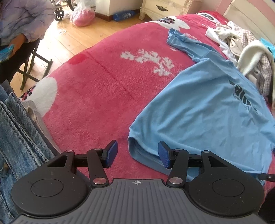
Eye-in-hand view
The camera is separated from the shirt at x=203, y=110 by 26.6 centimeters.
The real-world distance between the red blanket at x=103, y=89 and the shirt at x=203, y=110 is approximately 21.9 centimeters.
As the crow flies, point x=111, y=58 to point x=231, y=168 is 29.5 centimeters.
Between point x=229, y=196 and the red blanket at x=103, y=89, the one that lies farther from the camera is the red blanket at x=103, y=89.
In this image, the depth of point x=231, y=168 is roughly 6.2 centimeters.
